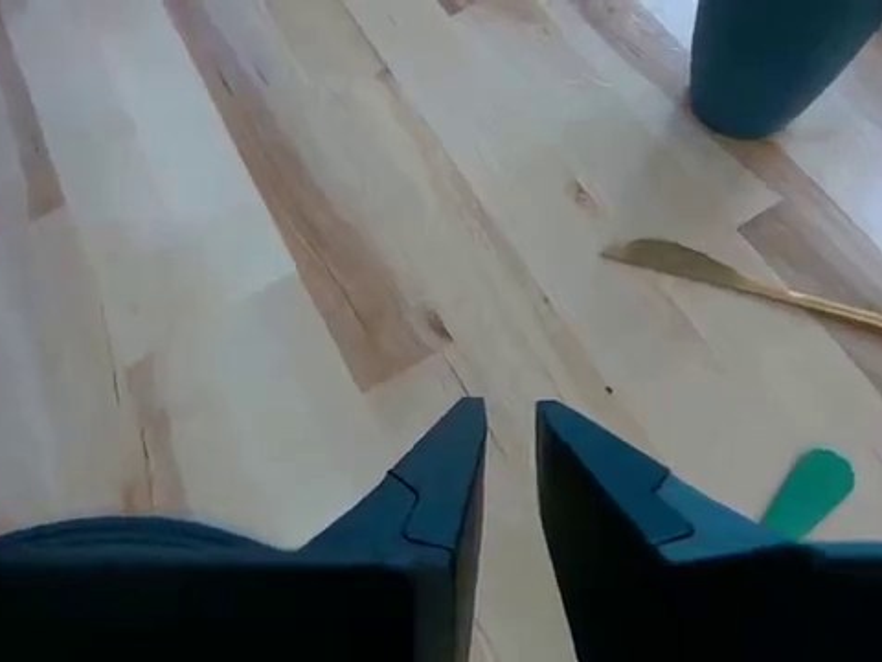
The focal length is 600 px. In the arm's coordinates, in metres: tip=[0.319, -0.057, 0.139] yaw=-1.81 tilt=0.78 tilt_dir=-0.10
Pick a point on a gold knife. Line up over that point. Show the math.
Gold knife: pixel (803, 306)
Where the gripper would land: (547, 519)
Gap right in the picture ≈ 0.115 m
Gap up in the picture ≈ 0.088 m
Picture right, in the arm's axes = (cos(yaw), sin(yaw)) = (cos(-1.81), sin(-1.81)) = (-0.237, -0.972)
Picture up, in the arm's axes = (-sin(yaw), cos(yaw)) = (0.972, -0.237)
Move = gap right × picture right + gap up × picture up = 0.115 × (-0.237, -0.972) + 0.088 × (0.972, -0.237) = (0.058, -0.133) m
Goal = tip + move = (0.319, -0.057) + (0.058, -0.133) = (0.377, -0.190) m
Distance to move = √(0.058² + (-0.133)²) = 0.145 m
Lined up before the move (within 0.02 m)? 0.145 ≥ 0.02, so no
